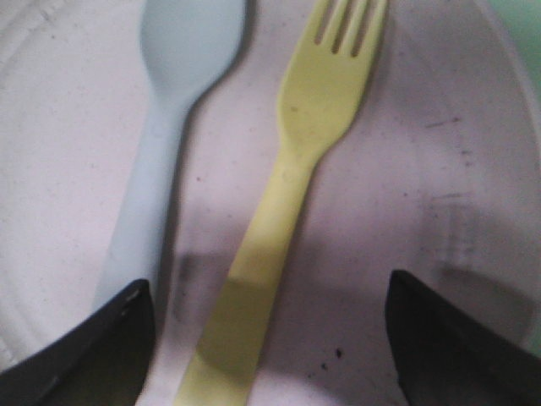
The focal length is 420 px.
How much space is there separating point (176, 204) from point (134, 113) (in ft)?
0.110

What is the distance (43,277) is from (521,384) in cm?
14.0

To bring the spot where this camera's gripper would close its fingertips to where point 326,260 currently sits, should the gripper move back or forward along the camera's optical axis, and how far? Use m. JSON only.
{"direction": "forward", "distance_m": 0.023}

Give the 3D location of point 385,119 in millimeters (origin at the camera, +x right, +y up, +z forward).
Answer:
(39, 24, 137)

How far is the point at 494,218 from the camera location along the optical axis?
0.124 m

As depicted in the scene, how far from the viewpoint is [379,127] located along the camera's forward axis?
5.42 inches

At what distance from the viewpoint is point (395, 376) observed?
13.4 cm

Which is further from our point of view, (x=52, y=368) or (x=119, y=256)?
(x=119, y=256)

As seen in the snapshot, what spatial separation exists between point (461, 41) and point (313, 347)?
0.105 m

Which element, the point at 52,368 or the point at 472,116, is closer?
the point at 52,368

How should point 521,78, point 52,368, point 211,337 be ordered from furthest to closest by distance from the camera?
point 211,337
point 521,78
point 52,368

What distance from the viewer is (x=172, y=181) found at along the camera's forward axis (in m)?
0.136

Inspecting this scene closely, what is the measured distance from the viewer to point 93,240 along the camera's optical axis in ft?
0.466

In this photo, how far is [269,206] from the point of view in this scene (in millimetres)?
135

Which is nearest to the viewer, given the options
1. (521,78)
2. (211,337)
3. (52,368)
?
(52,368)

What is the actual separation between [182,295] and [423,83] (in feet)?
0.343

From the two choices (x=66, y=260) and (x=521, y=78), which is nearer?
(x=521, y=78)

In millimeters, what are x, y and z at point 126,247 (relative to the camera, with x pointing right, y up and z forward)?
(-45, -17, 134)

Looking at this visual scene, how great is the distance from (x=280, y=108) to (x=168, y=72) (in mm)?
37

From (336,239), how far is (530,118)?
6.5cm

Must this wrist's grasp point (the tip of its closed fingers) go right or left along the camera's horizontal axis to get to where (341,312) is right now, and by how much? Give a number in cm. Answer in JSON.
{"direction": "right", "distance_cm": 2.1}

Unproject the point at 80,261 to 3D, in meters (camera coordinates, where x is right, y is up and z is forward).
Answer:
(-0.064, -0.023, 0.143)

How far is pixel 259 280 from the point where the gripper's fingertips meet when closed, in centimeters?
1.8

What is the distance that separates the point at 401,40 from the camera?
132mm

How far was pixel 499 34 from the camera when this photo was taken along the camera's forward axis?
0.373ft

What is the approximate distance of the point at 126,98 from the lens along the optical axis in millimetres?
141

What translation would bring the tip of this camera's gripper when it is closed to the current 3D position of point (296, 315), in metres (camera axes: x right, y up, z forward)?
(0.007, -0.009, 0.023)
